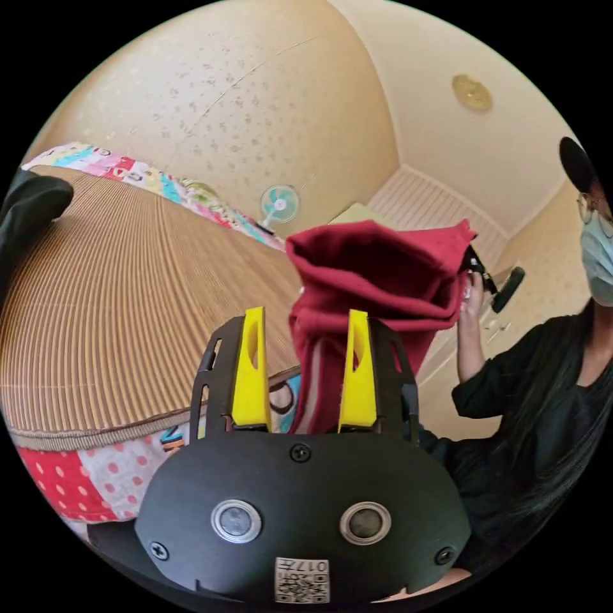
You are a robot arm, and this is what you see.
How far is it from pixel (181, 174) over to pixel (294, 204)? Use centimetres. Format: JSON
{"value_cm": 104}
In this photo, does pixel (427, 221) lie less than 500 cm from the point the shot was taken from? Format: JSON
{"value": true}
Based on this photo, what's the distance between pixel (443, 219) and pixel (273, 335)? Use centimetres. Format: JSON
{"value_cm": 262}
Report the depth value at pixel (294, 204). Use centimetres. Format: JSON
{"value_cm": 150}
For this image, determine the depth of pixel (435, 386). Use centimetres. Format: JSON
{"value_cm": 131}
